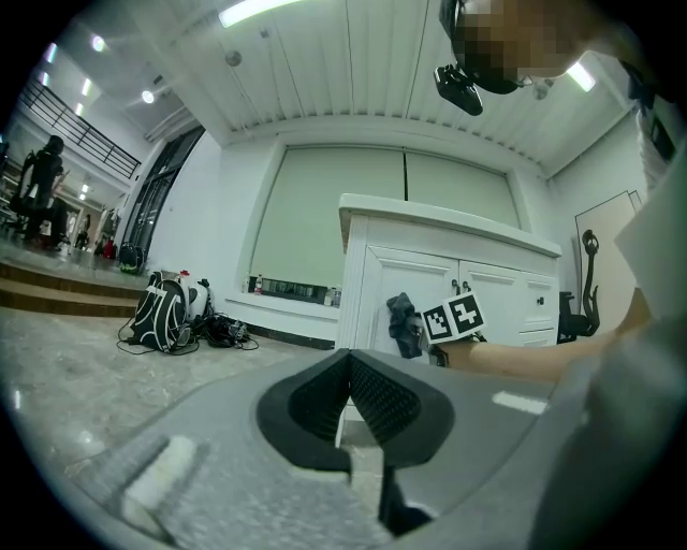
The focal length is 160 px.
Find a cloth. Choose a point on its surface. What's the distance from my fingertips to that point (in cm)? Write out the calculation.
Where the fingertips would meet: pixel (355, 345), depth ≈ 11.0 cm
Cloth: pixel (402, 327), depth ≈ 36.9 cm
Forward = object depth - fingertip depth = 36.9 - 11.0 = 25.9 cm
Right of the fingertips ≈ 13.2 cm
Down from the fingertips ≈ 8.2 cm
Straight-line distance = √(forward² + right² + down²) = √(25.9² + 13.2² + 8.2²) = 30.2 cm
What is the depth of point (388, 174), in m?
1.78
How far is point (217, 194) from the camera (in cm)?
176.5
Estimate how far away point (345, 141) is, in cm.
189.0
